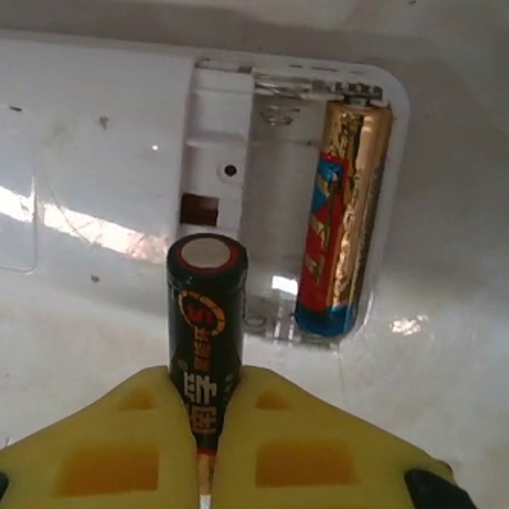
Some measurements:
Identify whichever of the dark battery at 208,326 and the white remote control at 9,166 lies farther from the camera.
The white remote control.

